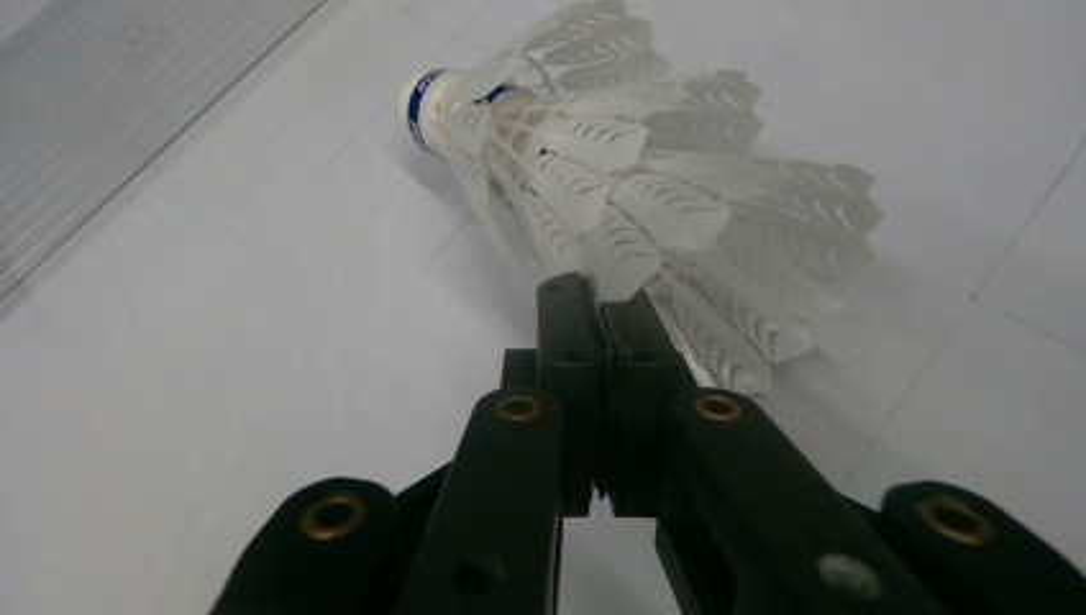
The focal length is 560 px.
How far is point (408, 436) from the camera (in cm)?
14.7
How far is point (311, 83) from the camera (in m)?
0.213
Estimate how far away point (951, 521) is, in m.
0.056
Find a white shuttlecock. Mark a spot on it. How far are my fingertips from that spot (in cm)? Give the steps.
Where the fingertips would meet: pixel (586, 339), depth ≈ 11.2 cm
White shuttlecock: pixel (623, 193), depth ≈ 10.4 cm
Ahead = object depth - fingertip depth = 10.4 - 11.2 = -0.8 cm
Right of the fingertips ≈ 0.6 cm
Down from the fingertips ≈ -2.8 cm
Distance = sqrt(ahead^2 + right^2 + down^2) = sqrt((-0.8)^2 + 0.6^2 + (-2.8)^2) = 3.0 cm
